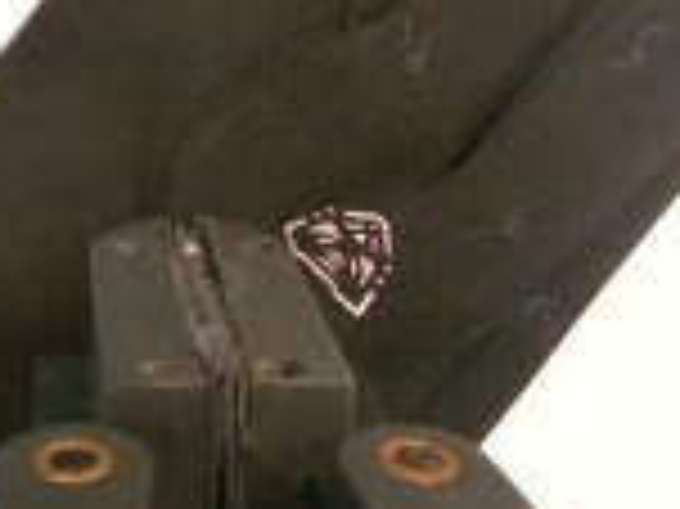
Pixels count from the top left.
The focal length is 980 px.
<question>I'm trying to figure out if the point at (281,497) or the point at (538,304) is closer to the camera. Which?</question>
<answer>the point at (281,497)</answer>
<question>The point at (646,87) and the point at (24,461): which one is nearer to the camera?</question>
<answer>the point at (24,461)</answer>
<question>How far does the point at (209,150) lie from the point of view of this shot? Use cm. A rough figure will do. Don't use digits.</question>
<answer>fifteen centimetres</answer>
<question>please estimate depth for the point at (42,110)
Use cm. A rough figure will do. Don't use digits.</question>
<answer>sixteen centimetres</answer>
